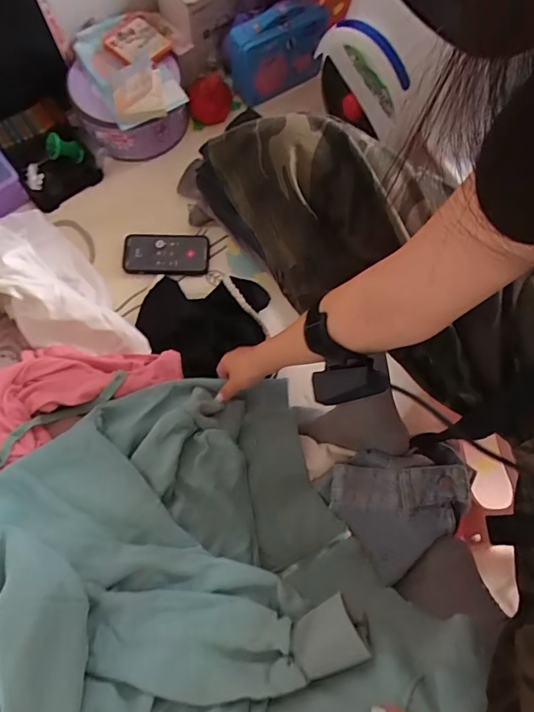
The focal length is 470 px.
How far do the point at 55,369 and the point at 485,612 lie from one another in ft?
2.031

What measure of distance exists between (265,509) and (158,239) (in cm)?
49.8

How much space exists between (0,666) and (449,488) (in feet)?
1.725

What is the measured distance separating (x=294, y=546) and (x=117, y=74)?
0.856 meters

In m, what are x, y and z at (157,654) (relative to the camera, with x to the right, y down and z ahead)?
(-0.105, 0.288, 0.450)

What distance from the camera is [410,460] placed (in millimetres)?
641

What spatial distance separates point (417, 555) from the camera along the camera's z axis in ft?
2.008

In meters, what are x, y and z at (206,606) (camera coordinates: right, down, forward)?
(-0.064, 0.263, 0.491)

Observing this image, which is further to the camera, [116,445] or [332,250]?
[116,445]

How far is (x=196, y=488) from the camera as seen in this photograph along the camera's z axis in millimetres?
583

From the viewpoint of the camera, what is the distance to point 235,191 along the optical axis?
0.492 m

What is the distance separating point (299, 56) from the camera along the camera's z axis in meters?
0.849

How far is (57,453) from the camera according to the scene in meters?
0.585

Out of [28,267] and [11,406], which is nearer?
[11,406]

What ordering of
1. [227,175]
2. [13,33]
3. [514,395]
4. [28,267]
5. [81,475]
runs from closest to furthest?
1. [514,395]
2. [227,175]
3. [81,475]
4. [28,267]
5. [13,33]

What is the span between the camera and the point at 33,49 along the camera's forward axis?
842mm

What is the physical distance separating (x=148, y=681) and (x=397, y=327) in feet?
1.294

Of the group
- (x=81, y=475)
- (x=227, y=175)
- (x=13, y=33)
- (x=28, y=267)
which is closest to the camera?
(x=227, y=175)

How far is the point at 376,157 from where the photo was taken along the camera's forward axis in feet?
1.434

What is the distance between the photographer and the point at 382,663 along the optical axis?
0.446 metres

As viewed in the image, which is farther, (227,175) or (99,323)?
(99,323)

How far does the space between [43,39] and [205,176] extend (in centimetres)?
37.9

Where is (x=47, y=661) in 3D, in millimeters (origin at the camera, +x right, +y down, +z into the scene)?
(-188, 262, 400)
